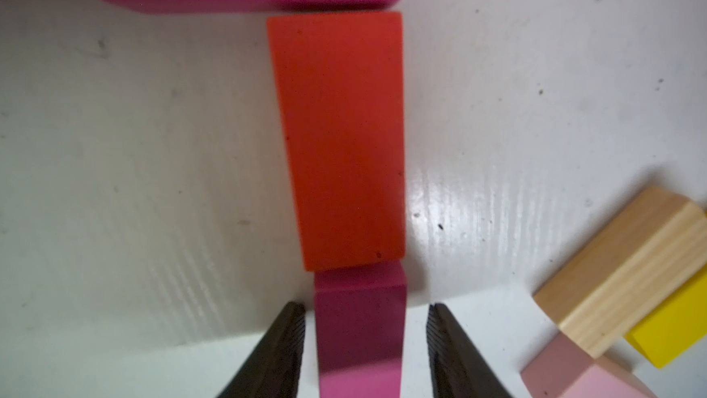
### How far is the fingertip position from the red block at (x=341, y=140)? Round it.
The fingertips are 6 centimeters from the red block at (x=341, y=140).

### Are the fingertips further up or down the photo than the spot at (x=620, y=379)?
In the photo, the fingertips appear further up.

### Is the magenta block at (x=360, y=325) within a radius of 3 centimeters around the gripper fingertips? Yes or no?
yes

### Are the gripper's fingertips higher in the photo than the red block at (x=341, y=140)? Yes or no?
No.

